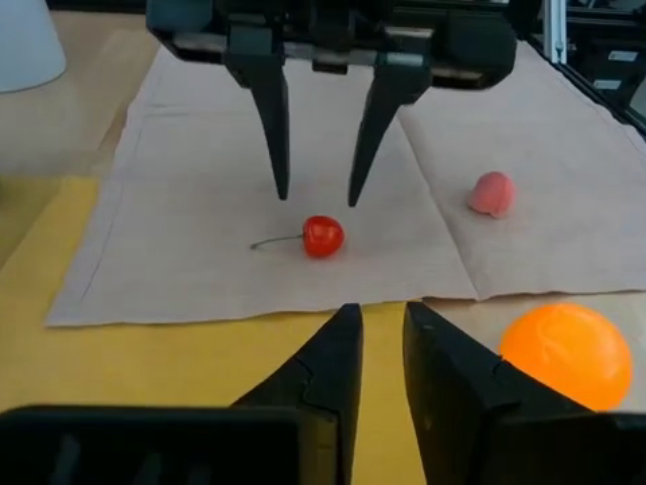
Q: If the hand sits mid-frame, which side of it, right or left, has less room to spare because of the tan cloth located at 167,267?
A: Left
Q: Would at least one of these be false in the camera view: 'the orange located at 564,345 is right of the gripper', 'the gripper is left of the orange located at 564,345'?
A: No
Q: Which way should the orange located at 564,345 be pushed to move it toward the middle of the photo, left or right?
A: Left
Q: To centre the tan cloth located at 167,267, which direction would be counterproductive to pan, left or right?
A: Right
